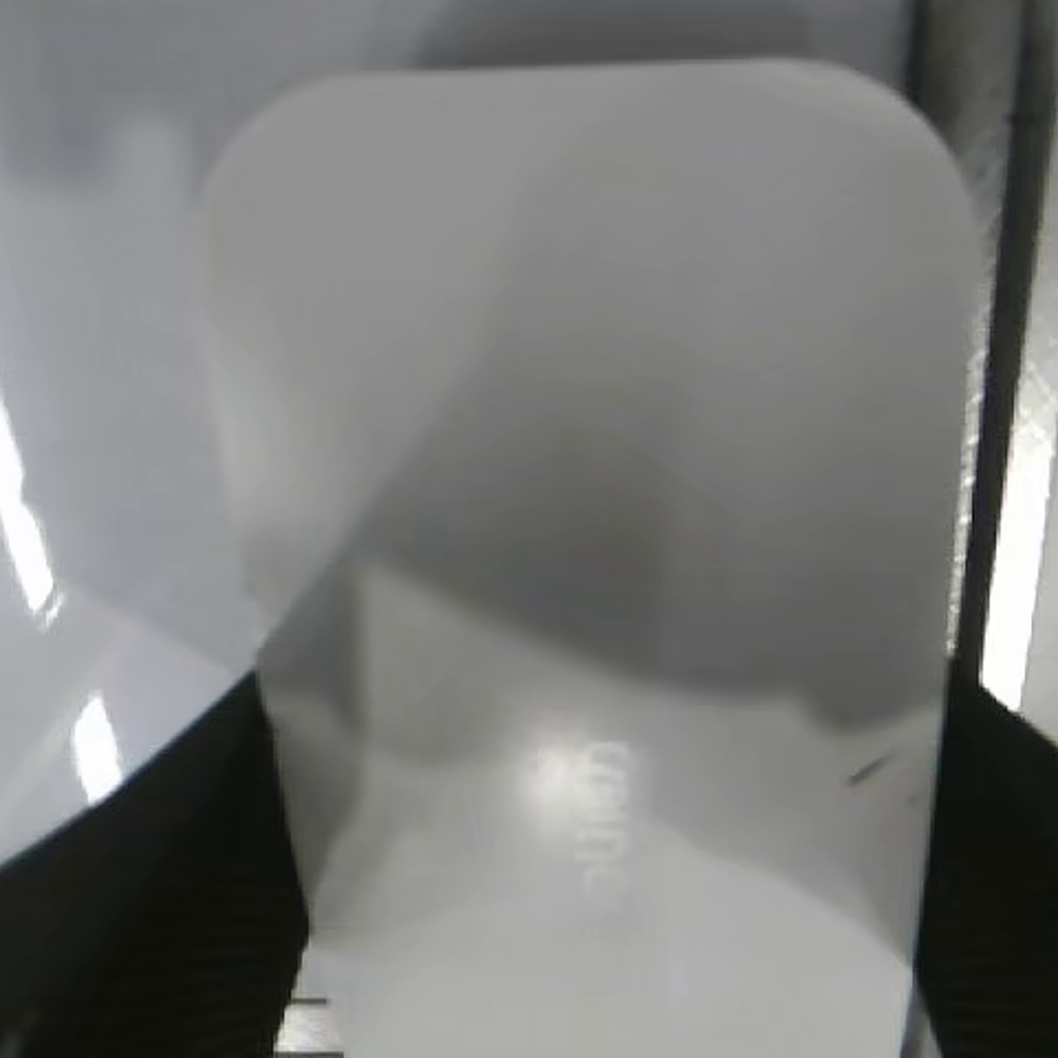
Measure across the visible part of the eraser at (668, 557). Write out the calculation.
True span ≈ 5.8 cm
Opposite edges: (254, 557), (951, 557)
Span in the image = 951 − 254 = 697 px
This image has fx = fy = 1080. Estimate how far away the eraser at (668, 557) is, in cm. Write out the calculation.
Distance from the camera = focal length × true span ÷ span in the image = 1080 × 5.8 ÷ 697 = 9.0 cm
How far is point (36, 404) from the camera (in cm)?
12.3
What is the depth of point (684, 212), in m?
0.08
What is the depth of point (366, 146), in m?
0.08
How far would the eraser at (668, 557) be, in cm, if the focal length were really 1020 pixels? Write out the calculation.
Distance from the camera = focal length × true span ÷ span in the image = 1020 × 5.8 ÷ 697 = 8.5 cm
